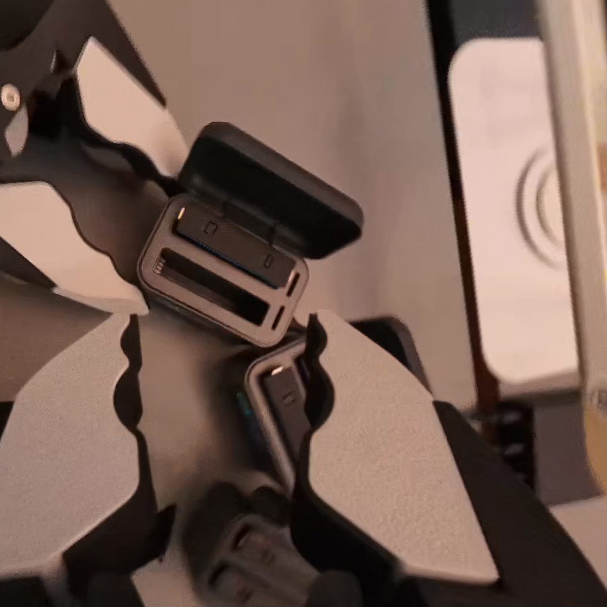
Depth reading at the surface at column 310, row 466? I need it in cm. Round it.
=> 8
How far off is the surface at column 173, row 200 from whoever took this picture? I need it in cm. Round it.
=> 19
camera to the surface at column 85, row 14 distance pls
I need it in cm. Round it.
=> 15
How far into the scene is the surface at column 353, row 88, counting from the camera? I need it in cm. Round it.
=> 29
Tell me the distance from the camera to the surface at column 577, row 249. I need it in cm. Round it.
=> 21
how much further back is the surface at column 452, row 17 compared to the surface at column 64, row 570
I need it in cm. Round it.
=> 27
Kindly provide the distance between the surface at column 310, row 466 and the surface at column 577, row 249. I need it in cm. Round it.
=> 18
